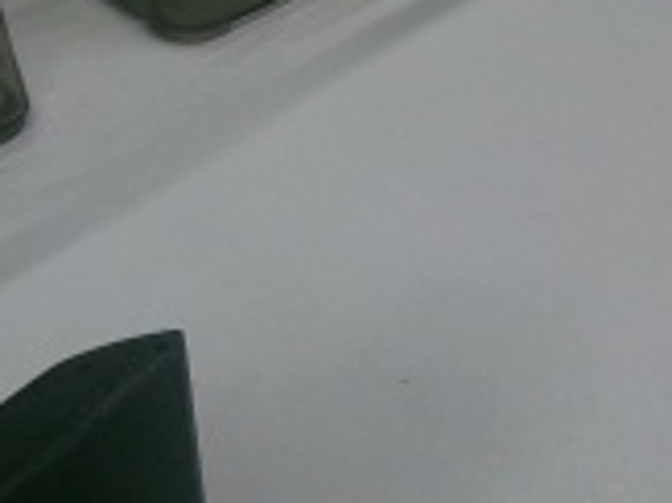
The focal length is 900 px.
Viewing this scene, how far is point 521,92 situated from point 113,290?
0.346ft

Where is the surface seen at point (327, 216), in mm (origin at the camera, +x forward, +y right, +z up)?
(188, -1, 7)

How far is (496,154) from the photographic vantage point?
201 millimetres

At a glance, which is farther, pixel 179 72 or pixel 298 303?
pixel 179 72

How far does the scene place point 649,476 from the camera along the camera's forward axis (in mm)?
145

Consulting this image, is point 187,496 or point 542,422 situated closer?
point 187,496

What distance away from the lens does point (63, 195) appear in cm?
19.1

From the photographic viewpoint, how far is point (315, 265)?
0.178m

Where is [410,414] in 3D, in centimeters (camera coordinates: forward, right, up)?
(15.5, 1.3, -2.8)

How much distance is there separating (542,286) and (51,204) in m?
0.096

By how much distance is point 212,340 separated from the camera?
0.166 metres

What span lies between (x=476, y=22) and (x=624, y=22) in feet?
0.139

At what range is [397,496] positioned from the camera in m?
0.144

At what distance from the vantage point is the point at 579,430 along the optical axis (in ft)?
0.498

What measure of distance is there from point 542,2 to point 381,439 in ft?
0.479

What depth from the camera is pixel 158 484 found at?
0.085 meters

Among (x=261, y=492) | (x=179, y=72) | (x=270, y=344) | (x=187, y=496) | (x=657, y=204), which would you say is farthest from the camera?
(x=179, y=72)

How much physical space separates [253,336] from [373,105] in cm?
7.1

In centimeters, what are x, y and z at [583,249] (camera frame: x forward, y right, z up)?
(18.1, 5.1, 0.1)

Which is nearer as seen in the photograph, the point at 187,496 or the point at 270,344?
the point at 187,496

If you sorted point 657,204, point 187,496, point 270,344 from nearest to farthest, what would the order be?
point 187,496 → point 270,344 → point 657,204

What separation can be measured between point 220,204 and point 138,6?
63mm

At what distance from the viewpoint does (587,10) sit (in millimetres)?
244
